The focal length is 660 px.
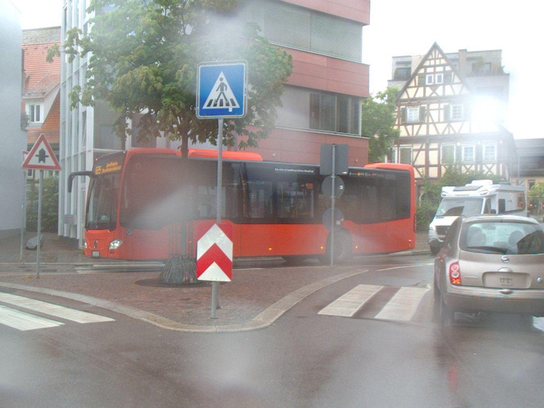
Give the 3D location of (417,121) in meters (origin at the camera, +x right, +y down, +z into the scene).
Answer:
(11.03, -5.99, 51.24)

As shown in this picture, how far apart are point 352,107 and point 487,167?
23856mm

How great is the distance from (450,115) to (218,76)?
4267 centimetres

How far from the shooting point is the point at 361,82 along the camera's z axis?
28329 mm

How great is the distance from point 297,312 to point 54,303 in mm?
4102

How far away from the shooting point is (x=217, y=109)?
9.99 metres

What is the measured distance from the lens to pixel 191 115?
12.1 meters

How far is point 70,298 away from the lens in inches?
441

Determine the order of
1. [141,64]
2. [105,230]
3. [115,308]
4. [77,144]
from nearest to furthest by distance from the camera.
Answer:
1. [115,308]
2. [141,64]
3. [105,230]
4. [77,144]

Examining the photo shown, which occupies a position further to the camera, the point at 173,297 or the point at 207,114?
the point at 173,297

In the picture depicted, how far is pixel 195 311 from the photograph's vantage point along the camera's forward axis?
897cm

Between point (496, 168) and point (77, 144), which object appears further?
point (496, 168)

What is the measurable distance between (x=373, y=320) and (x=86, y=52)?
7.18m

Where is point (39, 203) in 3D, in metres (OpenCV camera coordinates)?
(-11.16, -0.04, 31.33)

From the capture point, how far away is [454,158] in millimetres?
50053

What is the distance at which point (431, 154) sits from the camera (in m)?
50.9

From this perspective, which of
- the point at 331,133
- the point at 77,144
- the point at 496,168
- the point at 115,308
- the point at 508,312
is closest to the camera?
the point at 508,312

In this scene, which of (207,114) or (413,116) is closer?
(207,114)

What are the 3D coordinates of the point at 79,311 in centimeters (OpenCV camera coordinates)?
(-286, 153, 971)

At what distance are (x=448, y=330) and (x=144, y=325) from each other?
13.3ft

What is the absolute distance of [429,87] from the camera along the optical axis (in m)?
50.8

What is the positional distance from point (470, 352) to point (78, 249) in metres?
18.4

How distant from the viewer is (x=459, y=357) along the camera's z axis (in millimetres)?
7266
